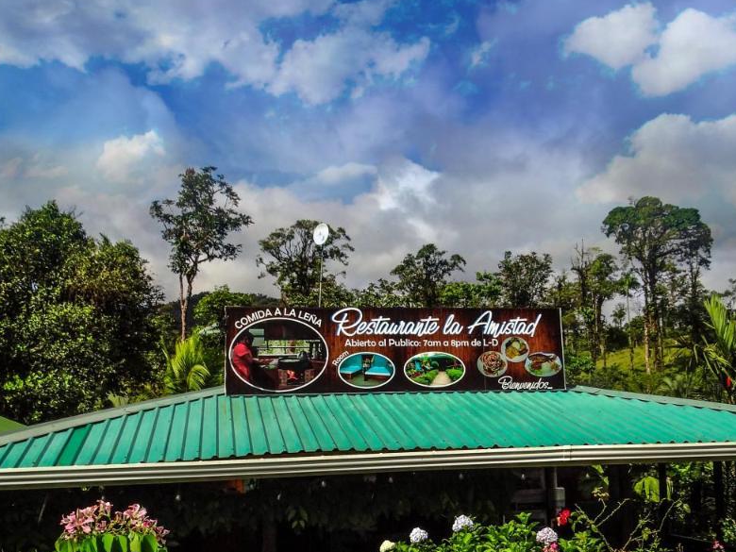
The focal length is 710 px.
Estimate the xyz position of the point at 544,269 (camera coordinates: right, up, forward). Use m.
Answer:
(10.23, 0.35, 40.36)

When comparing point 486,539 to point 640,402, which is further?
point 640,402

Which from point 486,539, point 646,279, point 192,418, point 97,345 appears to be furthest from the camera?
point 646,279

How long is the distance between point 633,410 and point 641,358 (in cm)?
5161

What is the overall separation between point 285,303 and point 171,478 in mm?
29563

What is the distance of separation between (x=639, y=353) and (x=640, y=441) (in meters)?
55.1

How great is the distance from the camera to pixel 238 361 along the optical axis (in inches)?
422

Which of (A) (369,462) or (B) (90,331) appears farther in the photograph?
(B) (90,331)

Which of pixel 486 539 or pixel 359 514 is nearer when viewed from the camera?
pixel 486 539

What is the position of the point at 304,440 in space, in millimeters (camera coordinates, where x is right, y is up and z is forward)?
(-750, -1956, 8363)

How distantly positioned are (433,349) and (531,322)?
1756 mm

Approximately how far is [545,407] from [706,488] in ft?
20.0

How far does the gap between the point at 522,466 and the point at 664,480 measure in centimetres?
644

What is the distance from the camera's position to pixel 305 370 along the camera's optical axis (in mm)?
10937

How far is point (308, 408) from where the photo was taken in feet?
33.0

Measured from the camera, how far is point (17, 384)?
1982 cm

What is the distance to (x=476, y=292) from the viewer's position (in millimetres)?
36049

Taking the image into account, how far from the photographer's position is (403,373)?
11.2 meters

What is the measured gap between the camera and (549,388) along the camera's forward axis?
11.6 m

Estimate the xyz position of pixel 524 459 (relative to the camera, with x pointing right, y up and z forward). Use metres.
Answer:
(1.86, -2.19, 8.20)

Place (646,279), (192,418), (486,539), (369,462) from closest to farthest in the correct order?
(486,539)
(369,462)
(192,418)
(646,279)

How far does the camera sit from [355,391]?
1096 cm

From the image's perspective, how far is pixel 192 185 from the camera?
41.0 m
